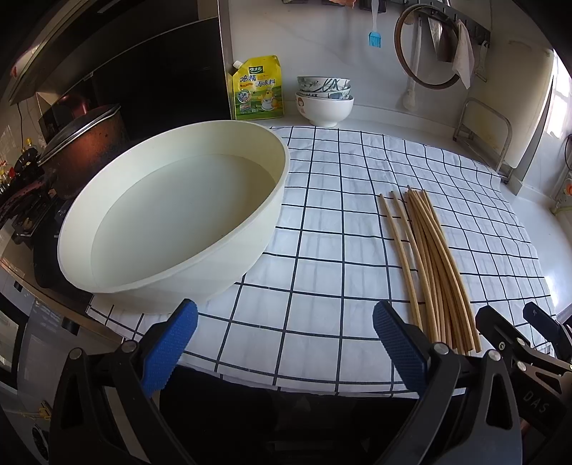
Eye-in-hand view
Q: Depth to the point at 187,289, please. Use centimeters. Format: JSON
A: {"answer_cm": 13.9}
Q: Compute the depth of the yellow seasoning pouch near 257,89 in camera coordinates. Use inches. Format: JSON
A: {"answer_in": 17.9}
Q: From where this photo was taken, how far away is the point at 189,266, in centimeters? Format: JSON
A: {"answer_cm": 12.3}
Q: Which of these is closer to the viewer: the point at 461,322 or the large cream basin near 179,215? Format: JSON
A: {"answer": "point at 461,322"}
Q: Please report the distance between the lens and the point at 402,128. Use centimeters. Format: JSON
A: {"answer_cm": 48.6}
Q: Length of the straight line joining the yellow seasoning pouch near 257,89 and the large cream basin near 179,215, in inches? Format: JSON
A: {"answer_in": 16.3}
